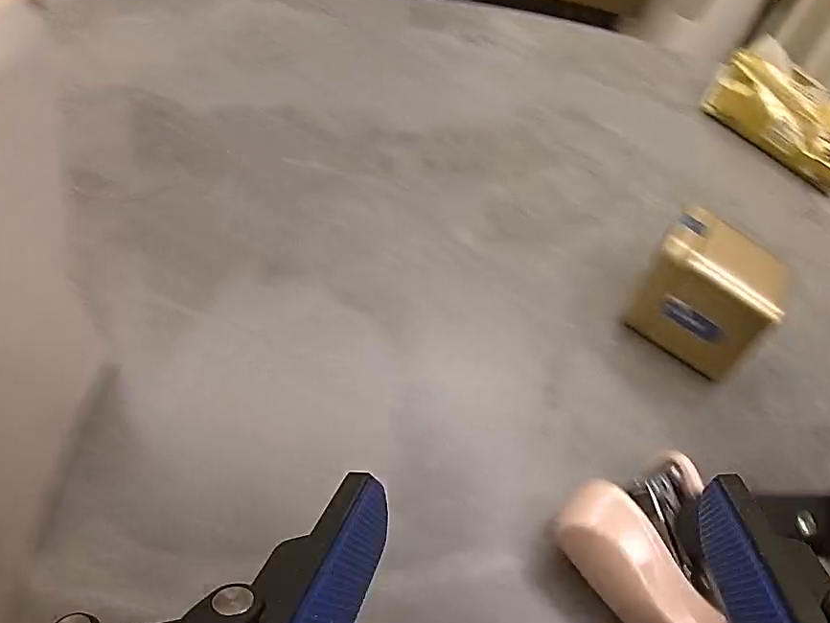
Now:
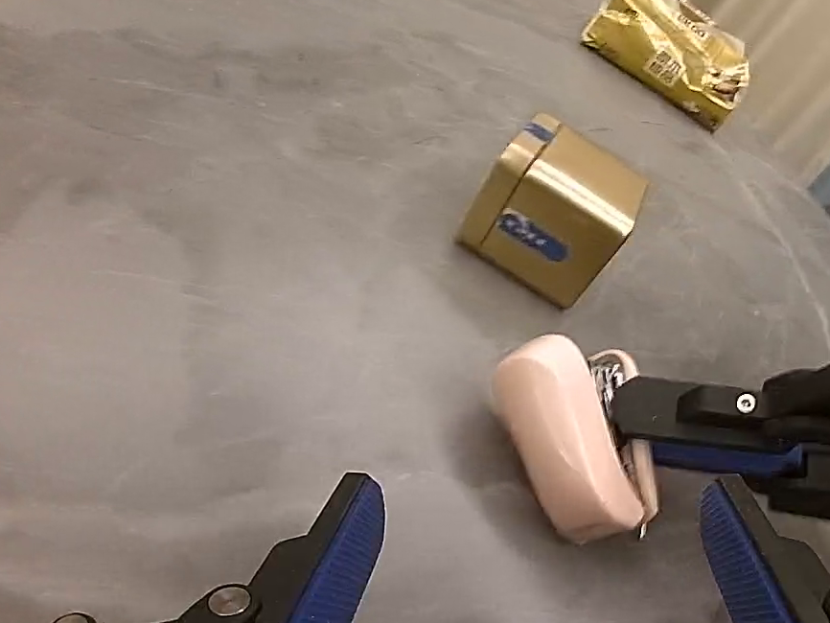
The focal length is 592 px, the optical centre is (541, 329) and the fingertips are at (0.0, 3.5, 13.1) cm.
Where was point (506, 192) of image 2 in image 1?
[669, 280]
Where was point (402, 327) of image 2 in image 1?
[583, 403]
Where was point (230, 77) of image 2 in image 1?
[396, 160]
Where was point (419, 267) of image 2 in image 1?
[592, 348]
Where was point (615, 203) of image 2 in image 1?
[764, 292]
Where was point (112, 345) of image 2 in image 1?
[324, 421]
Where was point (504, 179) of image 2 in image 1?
[668, 269]
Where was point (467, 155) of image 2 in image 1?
[622, 238]
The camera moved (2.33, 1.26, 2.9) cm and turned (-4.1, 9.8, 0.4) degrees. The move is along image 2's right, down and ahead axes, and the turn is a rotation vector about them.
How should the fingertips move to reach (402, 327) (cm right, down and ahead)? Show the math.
Same point in image 1: (583, 403)
Lens distortion: small
With the camera's turn undone = (583, 403) rotated by (4.1, -9.8, -0.4) degrees = (482, 360)
Parallax in x = 482 - 402 = 80 px
Pixels from centre = 482 - 541 = -59 px
Depth = (focal length × move right - pixels from centre × move ahead) / parallax = (592 × 2.33 - (-59) × 2.9) / 80 = (1379.36 - (-171.1)) / 80 = 1550.46 / 80 = 19.4 cm
Right of the camera = (x - centre x) × depth / focal length = (402 - 541) × 19.4 / 592 = -4.6 cm
Down from the camera = (y - centre y) × depth / focal length = (327 - 329) × 19.4 / 592 = -0.1 cm
From the fingertips = (right, down, depth) - fingertips = (-4.6, -0.1, 19.4) - (0.0, 3.5, 13.1) = (-4.6, -3.6, 6.3) cm
Would closing now pinch that exact spot? no
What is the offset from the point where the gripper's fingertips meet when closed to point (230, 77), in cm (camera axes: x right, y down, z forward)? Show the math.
Same point in image 1: (396, 160)
Lens distortion: too large to triangulate
Estimated depth ≈ 21.9 cm
Right of the camera ≈ -13.9 cm
Down from the camera ≈ -11.2 cm
From the fingertips = (right, down, depth) - fingertips = (-13.9, -11.2, 21.9) - (0.0, 3.5, 13.1) = (-13.9, -14.7, 8.8) cm
Would closing now pinch that exact spot? no
